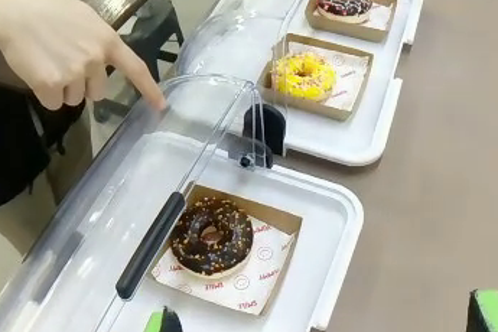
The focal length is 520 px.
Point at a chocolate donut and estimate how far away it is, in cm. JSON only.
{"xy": [212, 234], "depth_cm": 57.2}
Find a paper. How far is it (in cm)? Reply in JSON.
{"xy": [244, 292], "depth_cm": 55.4}
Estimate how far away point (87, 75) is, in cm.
37.0
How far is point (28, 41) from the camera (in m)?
0.342
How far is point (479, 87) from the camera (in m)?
0.786
